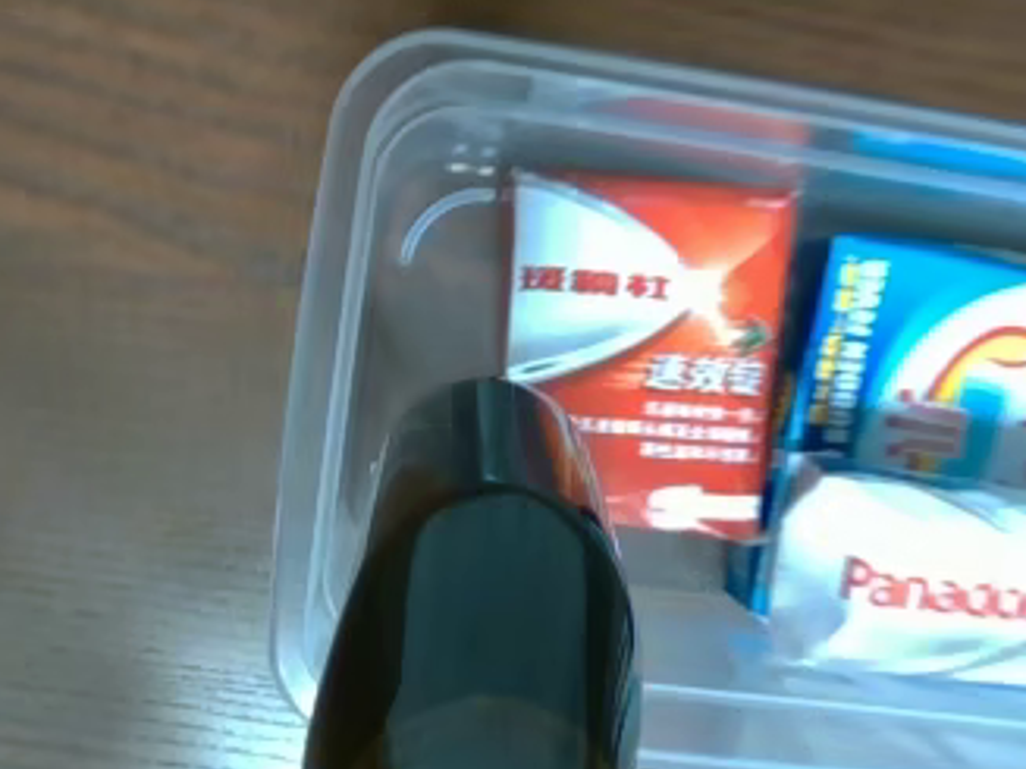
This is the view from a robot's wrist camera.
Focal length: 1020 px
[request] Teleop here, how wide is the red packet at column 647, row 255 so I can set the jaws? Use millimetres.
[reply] Maybe 65 millimetres.
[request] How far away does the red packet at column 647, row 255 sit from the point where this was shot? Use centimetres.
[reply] The red packet at column 647, row 255 sits about 24.4 centimetres away.
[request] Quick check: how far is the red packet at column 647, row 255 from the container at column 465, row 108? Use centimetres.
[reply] My estimate is 6.9 centimetres.
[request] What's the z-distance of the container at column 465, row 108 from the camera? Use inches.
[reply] Depth: 10.7 inches.
